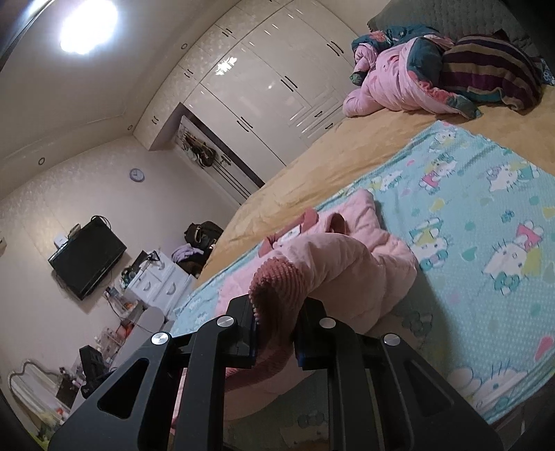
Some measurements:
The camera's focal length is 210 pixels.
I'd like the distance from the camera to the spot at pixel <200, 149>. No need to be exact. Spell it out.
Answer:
three hundred seven centimetres
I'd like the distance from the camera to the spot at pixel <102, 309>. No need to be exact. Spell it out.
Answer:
one hundred thirty-two centimetres
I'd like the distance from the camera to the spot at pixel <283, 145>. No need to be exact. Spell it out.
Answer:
two hundred sixty-seven centimetres
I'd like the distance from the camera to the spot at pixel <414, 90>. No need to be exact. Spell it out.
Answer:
forty-five centimetres
